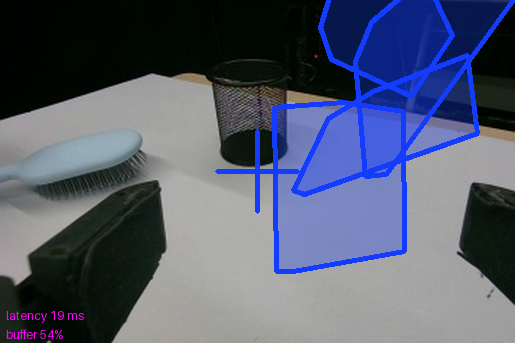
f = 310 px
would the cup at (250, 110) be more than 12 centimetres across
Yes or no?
no
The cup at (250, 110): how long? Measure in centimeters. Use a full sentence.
In real life, the cup at (250, 110) is about 12.7 centimetres long.
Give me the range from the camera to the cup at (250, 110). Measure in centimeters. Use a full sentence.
From where the picture was taken, the cup at (250, 110) is about 32.0 centimetres away.
